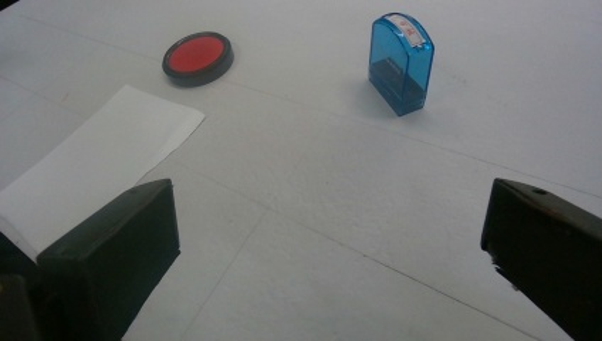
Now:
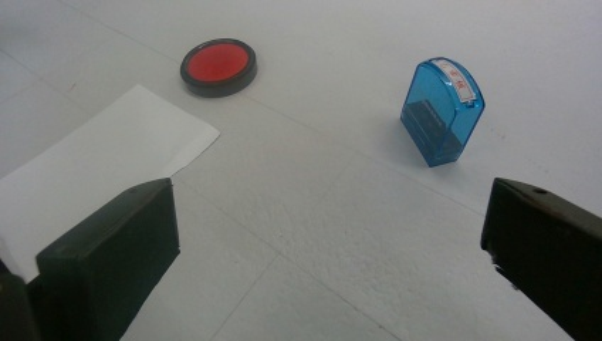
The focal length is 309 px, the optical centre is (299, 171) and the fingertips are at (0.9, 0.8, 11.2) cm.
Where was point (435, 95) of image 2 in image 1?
[391, 47]
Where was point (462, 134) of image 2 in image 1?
[420, 78]
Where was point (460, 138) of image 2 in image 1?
[420, 82]
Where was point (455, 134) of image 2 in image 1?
[413, 78]
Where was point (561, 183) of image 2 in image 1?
[521, 114]
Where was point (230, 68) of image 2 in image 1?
[208, 57]
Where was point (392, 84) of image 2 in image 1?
[358, 50]
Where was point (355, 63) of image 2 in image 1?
[323, 37]
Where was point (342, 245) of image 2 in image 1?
[324, 193]
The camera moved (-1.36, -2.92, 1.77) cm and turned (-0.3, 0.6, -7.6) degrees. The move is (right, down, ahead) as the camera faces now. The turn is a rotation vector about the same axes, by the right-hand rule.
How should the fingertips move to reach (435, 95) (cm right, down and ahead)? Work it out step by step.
Same point in image 1: (391, 47)
Lens distortion: small
Without the rotation = (391, 47) rotated by (0.3, -0.6, 7.6) degrees = (403, 59)
Disparity in y = 59 - 95 = -36 px
Pixels from centre = 59 - 171 = -112 px
Depth = (focal length · move down - pixels from centre · move ahead) / disparity = (309 · (-2.92) - (-112) · 1.77) / (-36) = (-902.28 - (-198.24)) / (-36) = -704.04 / (-36) = 19.6 cm
Right of the camera = (x - centre x) · depth / focal length = (435 - 299) · 19.6 / 309 = 8.6 cm
Down from the camera = (y - centre y) · depth / focal length = (95 - 171) · 19.6 / 309 = -4.8 cm
From the fingertips = (right, down, depth) - fingertips = (8.6, -4.8, 19.6) - (0.9, 0.8, 11.2) = (7.7, -5.6, 8.4) cm
Between the fingers? no
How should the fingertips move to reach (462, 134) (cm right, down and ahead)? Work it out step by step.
Same point in image 1: (420, 78)
Lens distortion: small
Without the rotation = (420, 78) rotated by (0.3, -0.6, 7.6) degrees = (428, 93)
Disparity in y = 93 - 134 = -41 px
Pixels from centre = 93 - 171 = -78 px
Depth = (focal length · move down - pixels from centre · move ahead) / disparity = (309 · (-2.92) - (-78) · 1.77) / (-41) = (-902.28 - (-138.06)) / (-41) = -764.22 / (-41) = 18.6 cm
Right of the camera = (x - centre x) · depth / focal length = (462 - 299) · 18.6 / 309 = 9.8 cm
Down from the camera = (y - centre y) · depth / focal length = (134 - 171) · 18.6 / 309 = -2.2 cm
From the fingertips = (right, down, depth) - fingertips = (9.8, -2.2, 18.6) - (0.9, 0.8, 11.2) = (8.9, -3.0, 7.4) cm
Between the fingers? no
